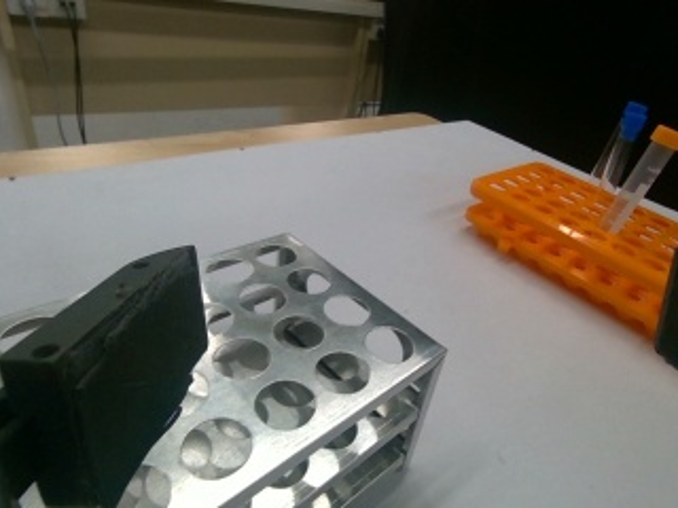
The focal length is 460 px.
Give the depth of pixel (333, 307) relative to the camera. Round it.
The z-distance from the camera to pixel (333, 307) is 19 centimetres.
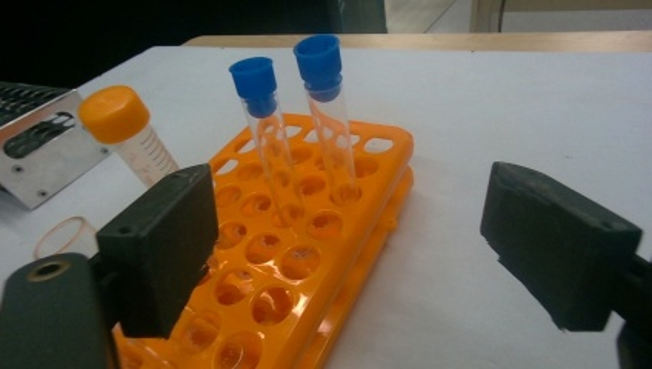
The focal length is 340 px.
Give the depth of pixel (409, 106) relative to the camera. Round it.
The z-distance from the camera to pixel (409, 106) is 31 centimetres.
